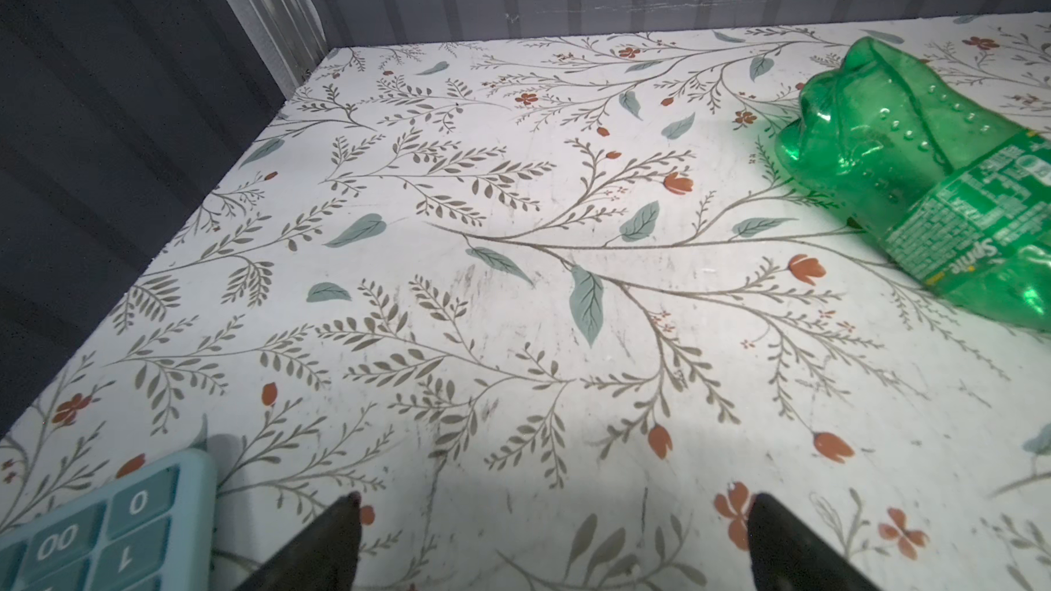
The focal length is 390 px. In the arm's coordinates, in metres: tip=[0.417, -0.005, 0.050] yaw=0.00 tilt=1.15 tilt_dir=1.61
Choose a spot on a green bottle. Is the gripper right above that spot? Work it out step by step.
Green bottle: at (981, 207)
Going straight down, the gripper lands at: (559, 546)
Offset right in the picture ≈ 0.158 m
Offset up in the picture ≈ 0.089 m
Picture right, in the arm's axes = (cos(yaw), sin(yaw)) = (cos(0.00), sin(0.00)) = (1.000, 0.000)
Picture up, in the arm's axes = (-sin(yaw), cos(yaw)) = (0.000, 1.000)
Move = offset right × picture right + offset up × picture up = 0.158 × (1.000, 0.000) + 0.089 × (0.000, 1.000) = (0.158, 0.089) m
New position = tip + move = (0.417, -0.005) + (0.158, 0.089) = (0.575, 0.084) m
Distance to move = √(0.158² + 0.089²) = 0.181 m
Lined up (within 0.02 m)? 0.181 ≥ 0.02, so no
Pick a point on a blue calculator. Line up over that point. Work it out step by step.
Blue calculator: at (102, 571)
Going straight down, the gripper lands at: (559, 546)
Offset right in the picture ≈ -0.127 m
Offset up in the picture ≈ -0.006 m
Picture right, in the arm's axes = (cos(yaw), sin(yaw)) = (cos(0.00), sin(0.00)) = (1.000, 0.000)
Picture up, in the arm's axes = (-sin(yaw), cos(yaw)) = (0.000, 1.000)
Move = offset right × picture right + offset up × picture up = -0.127 × (1.000, 0.000) + (-0.006) × (0.000, 1.000) = (-0.127, -0.006) m
New position = tip + move = (0.417, -0.005) + (-0.127, -0.006) = (0.290, -0.011) m
Distance to move = √((-0.127)² + (-0.006)²) = 0.127 m
Lined up before the move (within 0.02 m)? 0.127 ≥ 0.02, so no
